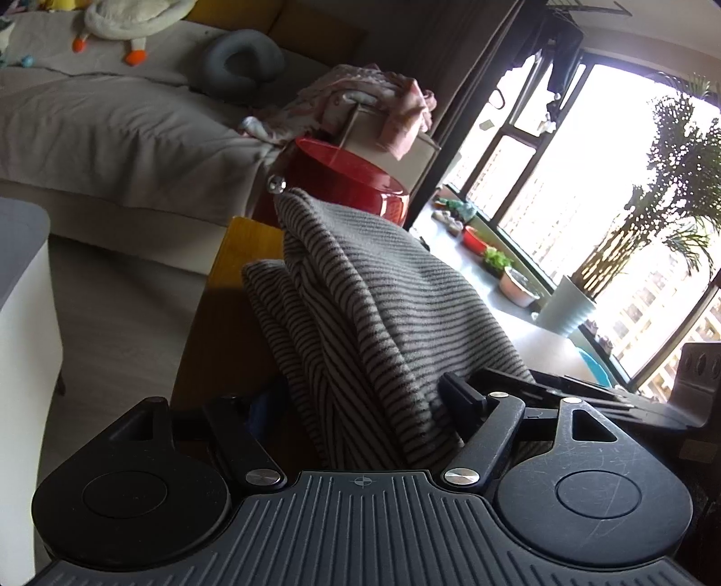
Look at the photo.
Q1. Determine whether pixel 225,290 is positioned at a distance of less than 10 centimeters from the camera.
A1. No

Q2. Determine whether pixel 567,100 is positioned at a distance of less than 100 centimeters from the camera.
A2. No

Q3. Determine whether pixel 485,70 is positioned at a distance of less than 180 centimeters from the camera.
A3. Yes

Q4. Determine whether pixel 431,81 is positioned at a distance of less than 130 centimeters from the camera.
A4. Yes

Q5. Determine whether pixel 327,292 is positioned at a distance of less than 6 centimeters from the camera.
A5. No

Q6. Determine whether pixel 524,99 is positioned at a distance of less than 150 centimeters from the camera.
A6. No

